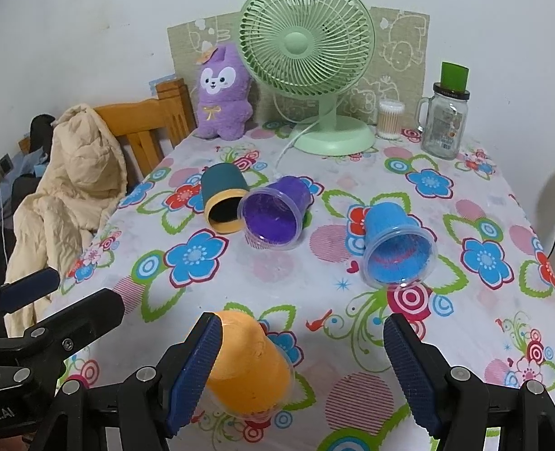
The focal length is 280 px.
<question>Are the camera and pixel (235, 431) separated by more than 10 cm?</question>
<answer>Yes</answer>
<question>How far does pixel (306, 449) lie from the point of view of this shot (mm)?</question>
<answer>About 169 mm</answer>
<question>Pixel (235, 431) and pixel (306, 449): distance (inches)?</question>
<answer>About 2.4 in</answer>
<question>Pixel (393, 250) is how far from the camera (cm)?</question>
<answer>About 30.6 cm</answer>
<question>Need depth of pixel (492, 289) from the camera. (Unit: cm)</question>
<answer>About 24.9 cm</answer>
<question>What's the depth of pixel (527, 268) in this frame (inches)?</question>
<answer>About 10.2 in</answer>
